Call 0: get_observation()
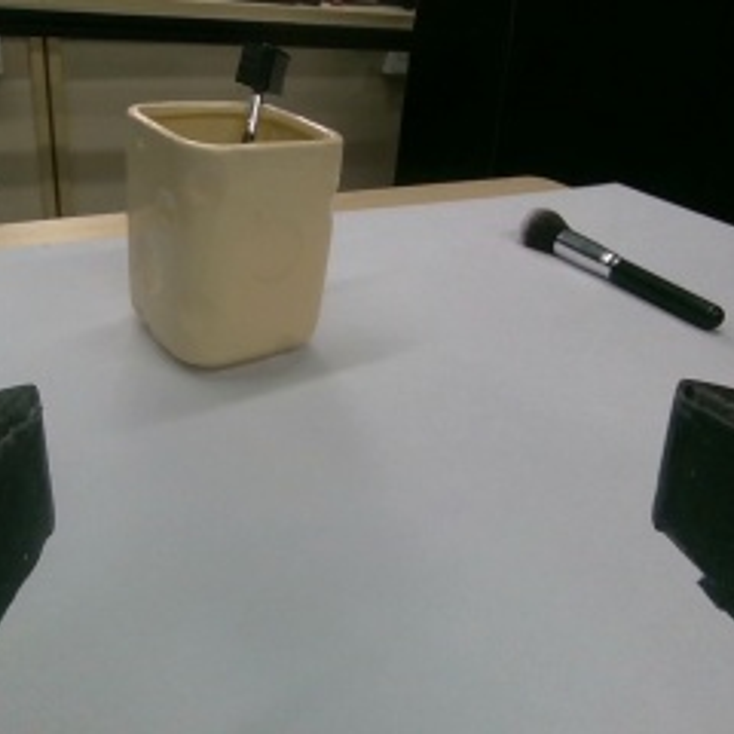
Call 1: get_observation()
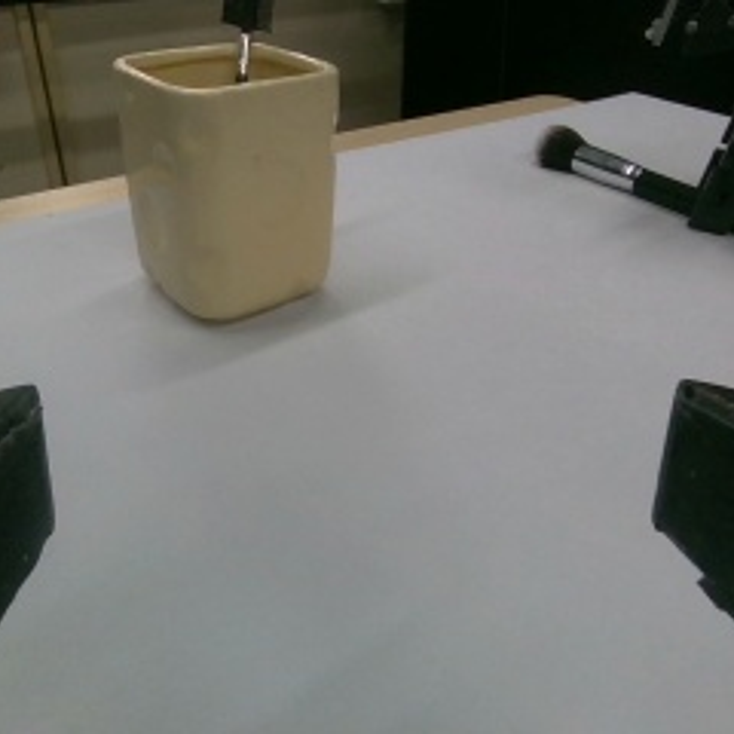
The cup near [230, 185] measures 3.8 inches across.
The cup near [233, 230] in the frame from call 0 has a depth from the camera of 11.0 inches.
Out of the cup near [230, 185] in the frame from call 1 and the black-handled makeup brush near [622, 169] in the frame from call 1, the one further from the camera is the black-handled makeup brush.
